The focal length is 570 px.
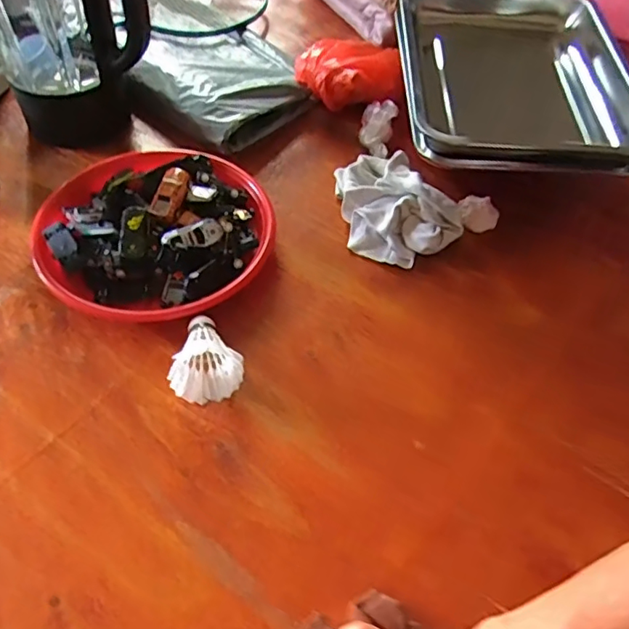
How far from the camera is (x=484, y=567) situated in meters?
0.450

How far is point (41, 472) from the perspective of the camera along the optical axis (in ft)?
1.574

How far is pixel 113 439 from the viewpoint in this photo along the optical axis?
0.502 meters

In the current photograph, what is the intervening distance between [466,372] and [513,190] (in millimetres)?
289

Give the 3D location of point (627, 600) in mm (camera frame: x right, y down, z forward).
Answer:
(172, 158, 313)

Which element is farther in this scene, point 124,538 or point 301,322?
point 301,322

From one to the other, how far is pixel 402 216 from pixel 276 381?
0.782 feet

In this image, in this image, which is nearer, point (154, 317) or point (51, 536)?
point (51, 536)

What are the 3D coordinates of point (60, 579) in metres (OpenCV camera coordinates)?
(-0.193, 0.202, 0.431)

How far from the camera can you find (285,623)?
16.60 inches

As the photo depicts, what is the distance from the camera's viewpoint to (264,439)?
0.506 m

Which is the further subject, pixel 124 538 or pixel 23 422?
pixel 23 422

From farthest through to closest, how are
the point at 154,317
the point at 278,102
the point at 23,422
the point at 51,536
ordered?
the point at 278,102, the point at 154,317, the point at 23,422, the point at 51,536

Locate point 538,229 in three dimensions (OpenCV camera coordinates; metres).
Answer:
(0.270, -0.102, 0.683)

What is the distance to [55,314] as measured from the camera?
57.8 cm

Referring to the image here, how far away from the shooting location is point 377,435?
1.686 ft

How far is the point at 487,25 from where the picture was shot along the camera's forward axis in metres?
0.785

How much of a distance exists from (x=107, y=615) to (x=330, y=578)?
0.169 meters

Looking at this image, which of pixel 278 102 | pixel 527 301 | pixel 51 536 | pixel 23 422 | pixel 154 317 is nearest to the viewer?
pixel 51 536

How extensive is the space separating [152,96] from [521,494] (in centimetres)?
64.9

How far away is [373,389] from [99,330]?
0.278 metres

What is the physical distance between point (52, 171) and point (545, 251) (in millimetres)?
608

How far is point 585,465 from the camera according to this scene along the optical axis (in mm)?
508
